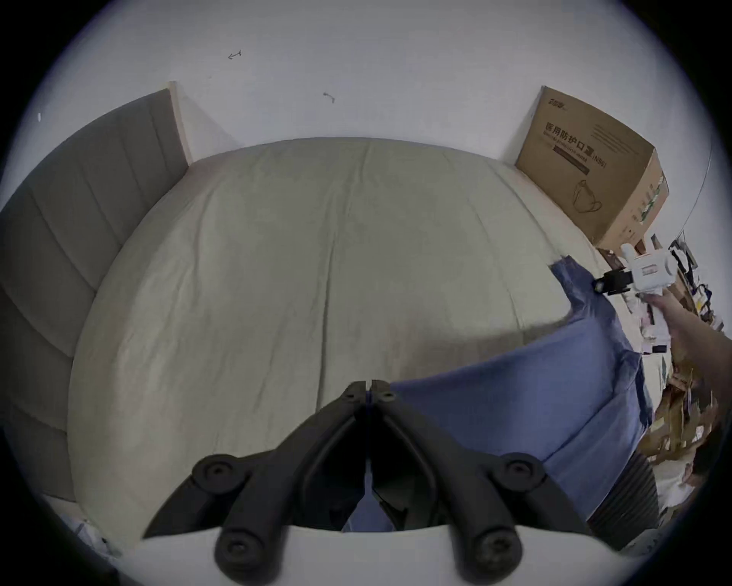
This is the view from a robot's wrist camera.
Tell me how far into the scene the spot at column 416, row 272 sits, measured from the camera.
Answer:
approx. 30.3 cm
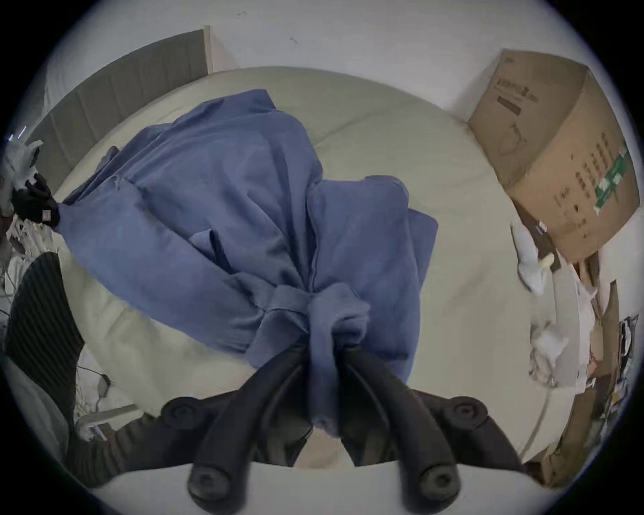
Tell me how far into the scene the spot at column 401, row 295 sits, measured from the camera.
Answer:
approx. 13.3 cm
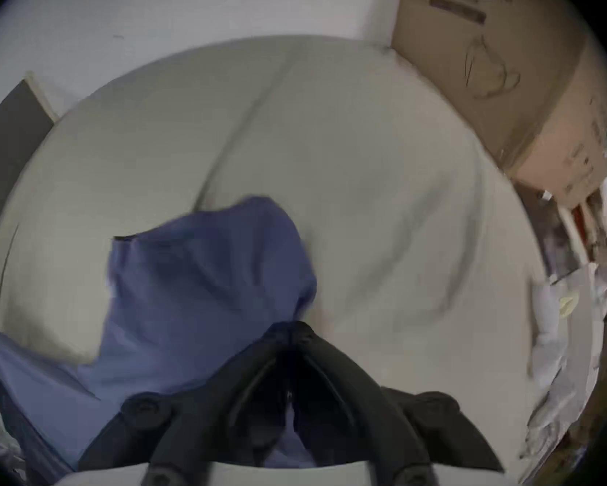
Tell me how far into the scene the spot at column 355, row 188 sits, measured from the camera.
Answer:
approx. 17.0 cm
